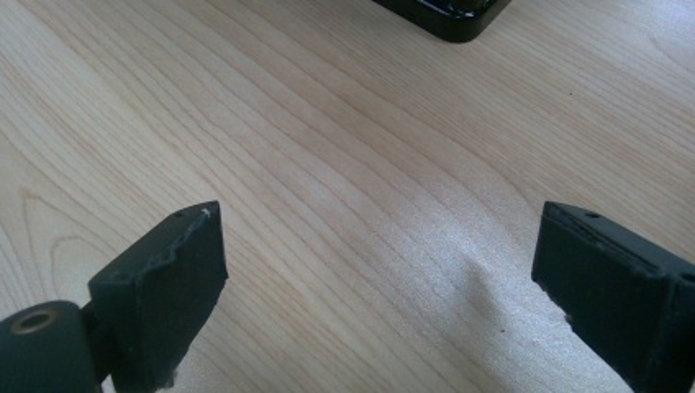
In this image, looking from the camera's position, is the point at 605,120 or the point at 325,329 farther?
the point at 605,120

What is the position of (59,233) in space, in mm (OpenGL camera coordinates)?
(-114, -15, -141)

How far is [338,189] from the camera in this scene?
14.0 cm

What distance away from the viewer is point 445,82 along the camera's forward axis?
156 mm

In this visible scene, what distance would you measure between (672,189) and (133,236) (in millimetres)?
205

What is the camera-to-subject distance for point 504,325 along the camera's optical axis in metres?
0.118

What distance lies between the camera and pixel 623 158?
0.137 m

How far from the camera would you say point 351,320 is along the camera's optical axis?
122mm

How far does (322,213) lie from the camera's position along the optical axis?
0.137 metres

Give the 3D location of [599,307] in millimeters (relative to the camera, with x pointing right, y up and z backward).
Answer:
(51, -23, -72)

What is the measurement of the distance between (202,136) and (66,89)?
78 mm

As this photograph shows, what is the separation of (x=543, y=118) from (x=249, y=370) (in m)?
0.147

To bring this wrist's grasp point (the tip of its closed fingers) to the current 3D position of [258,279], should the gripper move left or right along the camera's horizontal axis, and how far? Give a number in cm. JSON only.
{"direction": "left", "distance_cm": 4.1}

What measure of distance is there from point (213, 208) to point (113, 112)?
0.111 metres

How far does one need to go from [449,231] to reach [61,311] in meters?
0.112

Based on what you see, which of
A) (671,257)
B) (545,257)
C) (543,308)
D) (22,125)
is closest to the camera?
(671,257)

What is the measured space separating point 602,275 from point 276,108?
5.13 inches

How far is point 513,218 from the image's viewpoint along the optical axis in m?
0.131

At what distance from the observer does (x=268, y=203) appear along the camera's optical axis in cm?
14.0

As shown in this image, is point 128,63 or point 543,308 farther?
point 128,63

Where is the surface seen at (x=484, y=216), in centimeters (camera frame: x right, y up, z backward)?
(5.1, -0.8, -13.2)

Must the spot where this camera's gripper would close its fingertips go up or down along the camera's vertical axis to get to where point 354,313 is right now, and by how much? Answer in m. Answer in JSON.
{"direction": "down", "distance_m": 0.034}

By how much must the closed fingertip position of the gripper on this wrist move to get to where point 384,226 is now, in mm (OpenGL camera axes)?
(5, -5, -21)

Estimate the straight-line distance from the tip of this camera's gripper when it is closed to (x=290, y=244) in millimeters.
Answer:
38

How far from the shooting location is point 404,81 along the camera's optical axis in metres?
0.157

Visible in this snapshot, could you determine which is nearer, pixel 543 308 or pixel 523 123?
pixel 543 308

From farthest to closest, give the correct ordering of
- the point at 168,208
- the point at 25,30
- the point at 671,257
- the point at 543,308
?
the point at 25,30, the point at 168,208, the point at 543,308, the point at 671,257
